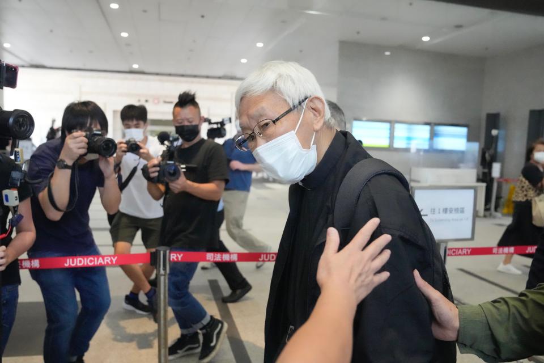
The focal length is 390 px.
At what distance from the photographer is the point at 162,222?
8.41ft

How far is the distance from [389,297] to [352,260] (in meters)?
0.13

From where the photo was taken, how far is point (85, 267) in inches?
83.5

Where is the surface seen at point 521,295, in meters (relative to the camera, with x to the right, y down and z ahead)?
(0.71, 0.32, 1.12)

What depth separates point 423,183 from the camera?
776 cm

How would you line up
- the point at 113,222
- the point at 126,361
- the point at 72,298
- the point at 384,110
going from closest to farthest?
the point at 72,298
the point at 126,361
the point at 113,222
the point at 384,110

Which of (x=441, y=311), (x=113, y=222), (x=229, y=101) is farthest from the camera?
(x=229, y=101)

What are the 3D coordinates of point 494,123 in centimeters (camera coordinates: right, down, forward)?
(470, -121, 831)

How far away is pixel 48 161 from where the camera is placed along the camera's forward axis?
6.66 ft

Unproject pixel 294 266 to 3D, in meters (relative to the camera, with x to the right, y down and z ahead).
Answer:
(0.06, 0.24, 1.14)

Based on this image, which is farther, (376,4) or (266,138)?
(376,4)

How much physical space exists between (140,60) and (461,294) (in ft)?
26.4

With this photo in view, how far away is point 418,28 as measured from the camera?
695 centimetres

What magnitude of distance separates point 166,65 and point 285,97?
8994mm

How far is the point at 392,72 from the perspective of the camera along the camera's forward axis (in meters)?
7.63

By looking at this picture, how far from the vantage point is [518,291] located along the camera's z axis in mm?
3945

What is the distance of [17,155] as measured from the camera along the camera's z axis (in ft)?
5.24

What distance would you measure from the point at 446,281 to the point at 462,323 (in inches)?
4.8

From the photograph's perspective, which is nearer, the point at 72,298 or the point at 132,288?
the point at 72,298

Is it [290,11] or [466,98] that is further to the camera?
[466,98]

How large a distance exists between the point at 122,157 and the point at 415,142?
20.9ft

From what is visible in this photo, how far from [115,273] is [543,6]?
6.58 m

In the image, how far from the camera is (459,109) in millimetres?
8156
